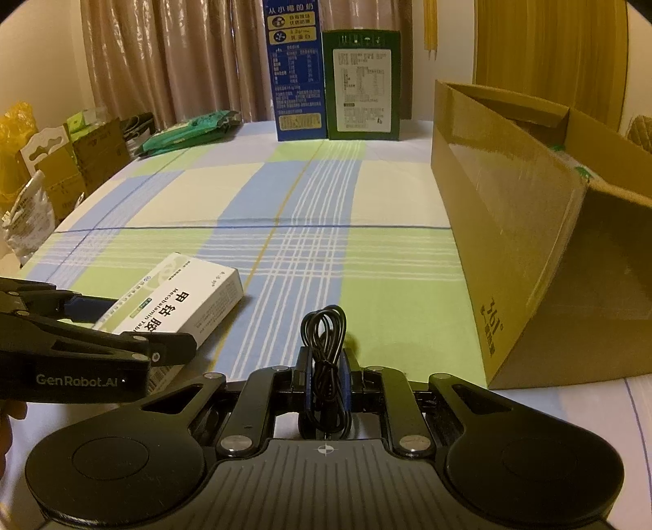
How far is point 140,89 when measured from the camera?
123.2 cm

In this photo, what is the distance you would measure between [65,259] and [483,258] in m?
0.46

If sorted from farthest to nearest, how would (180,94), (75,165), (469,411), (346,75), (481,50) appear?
(180,94) → (75,165) → (481,50) → (346,75) → (469,411)

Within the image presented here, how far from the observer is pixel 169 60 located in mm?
1109

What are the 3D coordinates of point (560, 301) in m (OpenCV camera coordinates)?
(0.100, 0.008, 0.100)

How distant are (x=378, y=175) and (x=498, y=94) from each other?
0.20 metres

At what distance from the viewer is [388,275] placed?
0.23 meters

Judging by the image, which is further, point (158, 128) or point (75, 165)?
point (158, 128)

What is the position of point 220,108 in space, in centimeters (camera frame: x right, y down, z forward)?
(-52.3, -87.5, 130.0)

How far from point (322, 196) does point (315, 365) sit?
0.25 m

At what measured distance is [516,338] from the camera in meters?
0.12

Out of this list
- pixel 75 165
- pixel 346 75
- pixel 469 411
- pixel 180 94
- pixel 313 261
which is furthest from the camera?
pixel 180 94

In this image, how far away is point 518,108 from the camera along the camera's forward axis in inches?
11.52

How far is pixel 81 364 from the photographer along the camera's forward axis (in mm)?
78

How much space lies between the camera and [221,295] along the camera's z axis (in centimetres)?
19.8

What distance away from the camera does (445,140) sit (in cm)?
28.0

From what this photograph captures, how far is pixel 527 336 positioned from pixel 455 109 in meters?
0.21

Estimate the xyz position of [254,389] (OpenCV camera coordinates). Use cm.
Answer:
(-2.0, 3.0, 8.1)

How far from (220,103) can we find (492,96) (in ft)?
4.60

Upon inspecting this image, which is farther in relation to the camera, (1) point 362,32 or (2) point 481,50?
(2) point 481,50

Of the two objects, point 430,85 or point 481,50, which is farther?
point 430,85

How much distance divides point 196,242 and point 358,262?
0.541ft

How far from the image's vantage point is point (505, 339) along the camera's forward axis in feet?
0.45
